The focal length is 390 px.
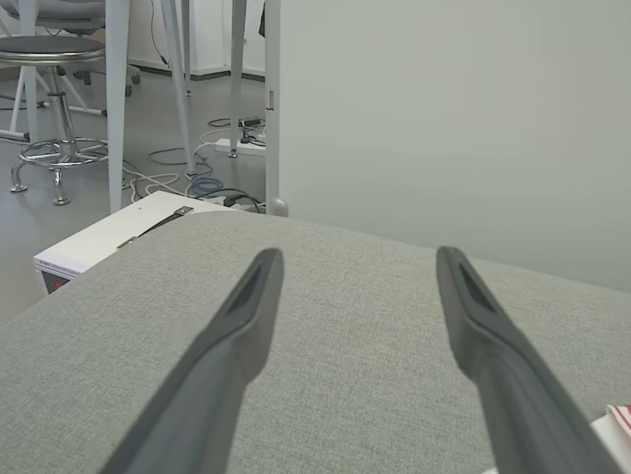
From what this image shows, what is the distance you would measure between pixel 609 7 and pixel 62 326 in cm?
68.2

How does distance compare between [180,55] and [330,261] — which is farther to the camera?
[180,55]

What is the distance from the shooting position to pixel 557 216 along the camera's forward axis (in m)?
0.588

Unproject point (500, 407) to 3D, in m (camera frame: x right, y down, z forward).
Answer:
(0.031, 0.029, 0.064)

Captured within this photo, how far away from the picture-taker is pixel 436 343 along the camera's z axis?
0.309m

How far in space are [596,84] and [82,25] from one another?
2.476 m

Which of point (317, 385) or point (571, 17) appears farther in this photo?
point (571, 17)

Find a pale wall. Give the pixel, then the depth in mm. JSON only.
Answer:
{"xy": [553, 119], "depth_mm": 529}

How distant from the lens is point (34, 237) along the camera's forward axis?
1075 millimetres

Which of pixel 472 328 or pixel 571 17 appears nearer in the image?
pixel 472 328

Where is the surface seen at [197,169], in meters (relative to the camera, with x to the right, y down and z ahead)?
(-0.460, -0.264, 1.557)

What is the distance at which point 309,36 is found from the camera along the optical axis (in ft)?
2.033

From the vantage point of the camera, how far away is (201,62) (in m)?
2.952

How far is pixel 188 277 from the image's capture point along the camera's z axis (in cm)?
38.1

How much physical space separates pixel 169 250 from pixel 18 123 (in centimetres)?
172.4

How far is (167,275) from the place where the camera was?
1.263 feet

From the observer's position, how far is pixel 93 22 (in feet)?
6.929

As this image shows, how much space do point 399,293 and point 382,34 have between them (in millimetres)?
413
